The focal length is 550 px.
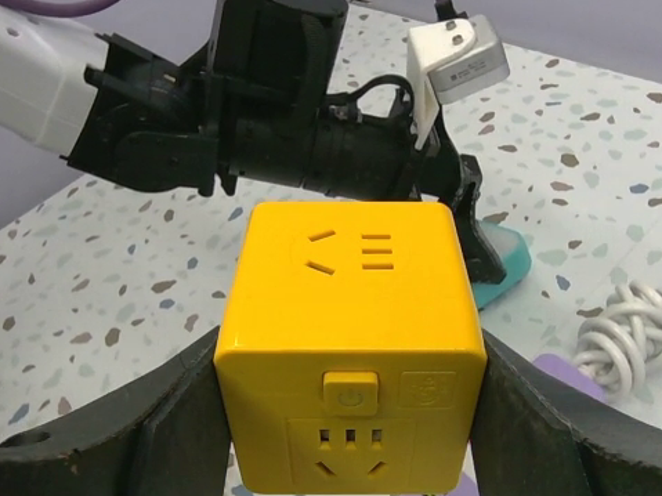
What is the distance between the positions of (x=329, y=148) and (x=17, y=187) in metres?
0.569

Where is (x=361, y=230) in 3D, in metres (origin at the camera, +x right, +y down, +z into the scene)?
(0.008, -0.005, 0.145)

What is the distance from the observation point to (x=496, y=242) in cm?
40.6

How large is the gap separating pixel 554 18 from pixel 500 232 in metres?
0.380

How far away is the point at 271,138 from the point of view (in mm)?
330

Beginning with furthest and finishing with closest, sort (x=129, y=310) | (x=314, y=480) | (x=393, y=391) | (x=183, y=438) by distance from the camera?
1. (x=129, y=310)
2. (x=314, y=480)
3. (x=393, y=391)
4. (x=183, y=438)

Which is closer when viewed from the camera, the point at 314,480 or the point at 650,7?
the point at 314,480

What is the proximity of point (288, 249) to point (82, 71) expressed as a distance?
20.6 cm

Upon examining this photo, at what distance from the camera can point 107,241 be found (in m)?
0.616

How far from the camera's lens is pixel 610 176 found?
0.488m

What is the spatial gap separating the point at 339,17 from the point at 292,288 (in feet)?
0.689

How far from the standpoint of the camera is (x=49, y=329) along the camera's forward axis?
545 mm

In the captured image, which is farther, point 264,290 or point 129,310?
point 129,310

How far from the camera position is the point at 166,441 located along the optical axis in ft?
0.293

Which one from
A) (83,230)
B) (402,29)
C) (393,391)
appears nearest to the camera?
(393,391)

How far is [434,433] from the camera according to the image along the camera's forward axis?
125 mm

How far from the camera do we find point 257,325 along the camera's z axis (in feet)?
0.385

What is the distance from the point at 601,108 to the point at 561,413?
21.94 inches

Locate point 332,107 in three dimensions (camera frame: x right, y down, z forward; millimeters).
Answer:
(1, -88, 346)

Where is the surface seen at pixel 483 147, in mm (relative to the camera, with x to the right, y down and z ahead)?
(158, -104, 561)

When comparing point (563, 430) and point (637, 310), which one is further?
point (637, 310)

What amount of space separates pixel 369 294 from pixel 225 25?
214 millimetres

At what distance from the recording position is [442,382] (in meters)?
0.115
